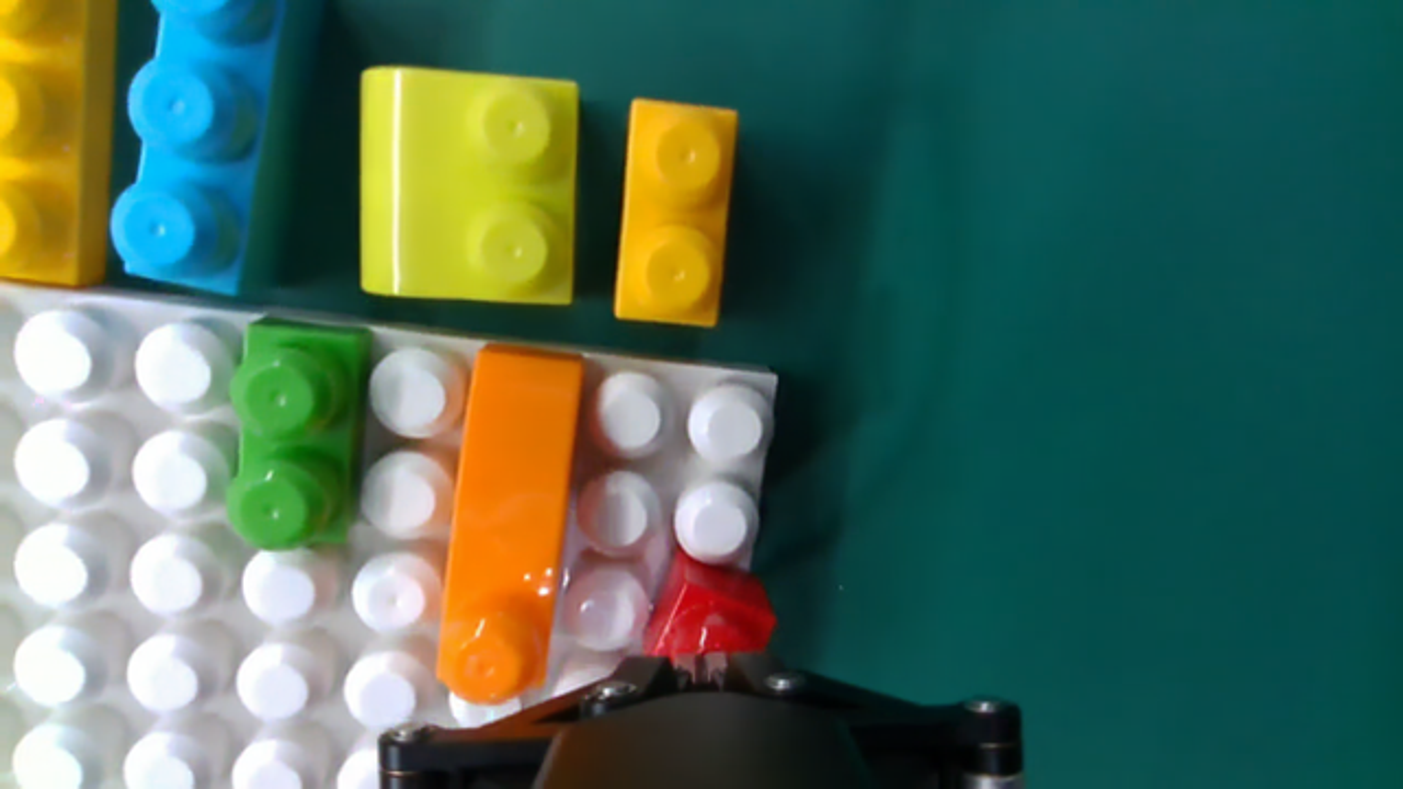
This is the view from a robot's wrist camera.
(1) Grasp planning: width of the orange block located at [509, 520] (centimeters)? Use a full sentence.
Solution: To grasp the orange block located at [509, 520], the gripper must open about 3.2 cm.
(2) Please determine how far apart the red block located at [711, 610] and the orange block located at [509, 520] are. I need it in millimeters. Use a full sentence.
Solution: The distance separating the red block located at [711, 610] and the orange block located at [509, 520] is roughly 66 mm.
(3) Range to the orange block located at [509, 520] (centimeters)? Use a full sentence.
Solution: The orange block located at [509, 520] has a depth from the camera of 29.0 cm.
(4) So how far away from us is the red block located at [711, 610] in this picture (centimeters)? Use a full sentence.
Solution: The distance from the camera to the red block located at [711, 610] is 29.9 cm.
